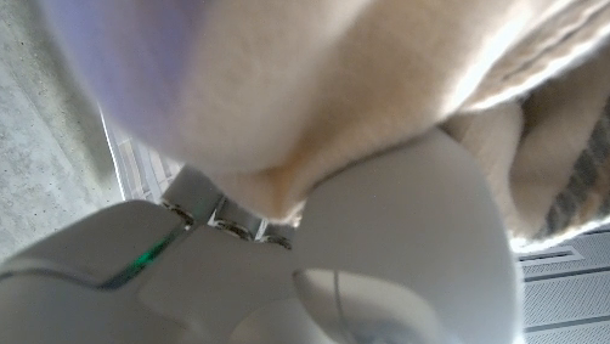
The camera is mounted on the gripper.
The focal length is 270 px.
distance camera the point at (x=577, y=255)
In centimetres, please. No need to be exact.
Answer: 130 centimetres
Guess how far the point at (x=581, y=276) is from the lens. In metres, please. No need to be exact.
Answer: 1.22 metres
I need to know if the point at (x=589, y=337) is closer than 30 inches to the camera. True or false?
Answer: false
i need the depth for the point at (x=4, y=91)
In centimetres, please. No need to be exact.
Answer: 47 centimetres
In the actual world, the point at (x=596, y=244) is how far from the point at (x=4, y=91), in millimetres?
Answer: 2243 millimetres
